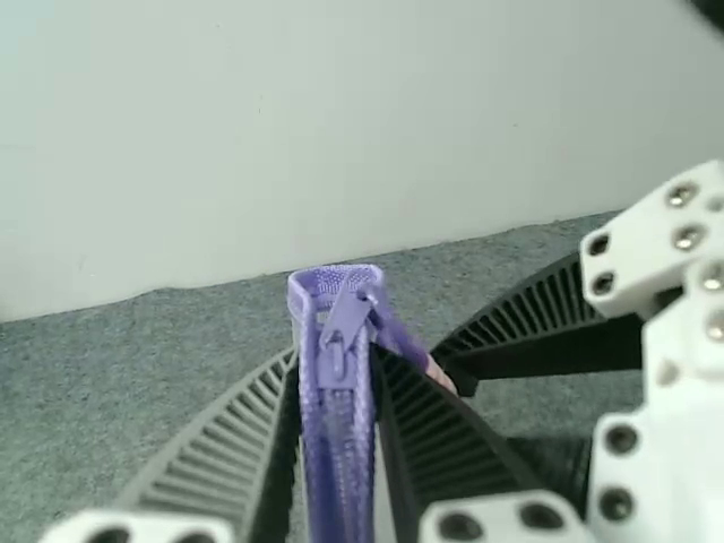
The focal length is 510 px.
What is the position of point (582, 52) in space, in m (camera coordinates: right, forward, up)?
(0.228, 0.524, 0.224)

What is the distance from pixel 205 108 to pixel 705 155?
0.602 metres

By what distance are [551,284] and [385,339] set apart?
0.045 meters

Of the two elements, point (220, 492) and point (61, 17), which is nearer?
point (220, 492)

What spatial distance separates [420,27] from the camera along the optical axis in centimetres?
46.6

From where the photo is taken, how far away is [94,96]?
1.401 ft

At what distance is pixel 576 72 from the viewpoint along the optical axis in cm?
53.5

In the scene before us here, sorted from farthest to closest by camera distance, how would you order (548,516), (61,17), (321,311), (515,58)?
(515,58) > (61,17) > (321,311) > (548,516)

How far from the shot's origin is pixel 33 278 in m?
0.500

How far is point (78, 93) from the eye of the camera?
1.385ft

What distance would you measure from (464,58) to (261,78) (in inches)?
7.65

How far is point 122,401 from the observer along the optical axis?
432 mm

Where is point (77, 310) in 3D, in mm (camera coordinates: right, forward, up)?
(-291, 529, -40)

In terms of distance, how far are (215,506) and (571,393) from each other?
399mm

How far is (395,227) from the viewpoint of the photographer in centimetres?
57.7

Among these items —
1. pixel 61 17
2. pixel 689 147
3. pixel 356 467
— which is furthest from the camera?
pixel 689 147

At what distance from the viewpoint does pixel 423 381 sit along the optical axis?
113 mm

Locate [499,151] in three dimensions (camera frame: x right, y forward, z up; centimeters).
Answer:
(15.3, 56.0, 13.2)

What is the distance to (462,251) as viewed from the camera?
1.918ft

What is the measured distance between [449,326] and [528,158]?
22.5 centimetres

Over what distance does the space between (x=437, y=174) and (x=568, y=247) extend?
0.174 m

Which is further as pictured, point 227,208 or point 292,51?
point 227,208

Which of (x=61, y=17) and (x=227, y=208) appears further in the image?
(x=227, y=208)
